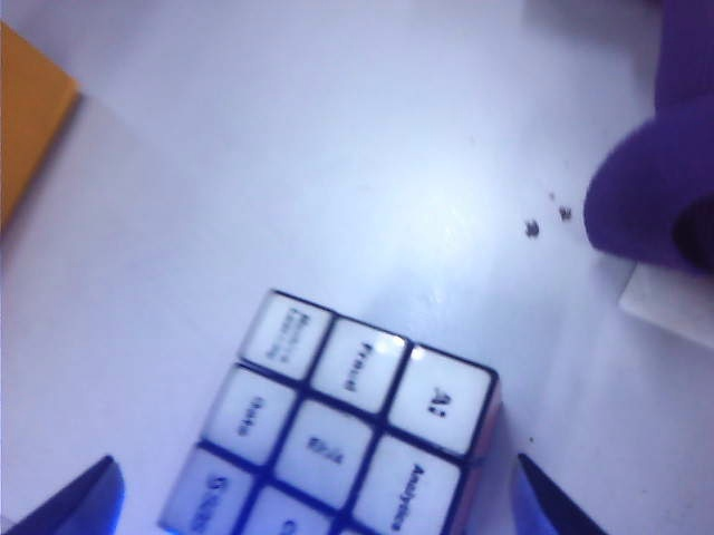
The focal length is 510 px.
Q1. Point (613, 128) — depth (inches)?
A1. I'd estimate 7.0 in.

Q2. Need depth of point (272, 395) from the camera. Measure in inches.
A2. Close to 4.5 in.

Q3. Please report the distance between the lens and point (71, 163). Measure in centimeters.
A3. 25.0 cm, roughly.

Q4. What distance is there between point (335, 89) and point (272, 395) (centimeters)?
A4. Around 15.1 cm.

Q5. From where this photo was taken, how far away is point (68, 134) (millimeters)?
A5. Maybe 259 mm.

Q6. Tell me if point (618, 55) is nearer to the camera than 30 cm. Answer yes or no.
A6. yes

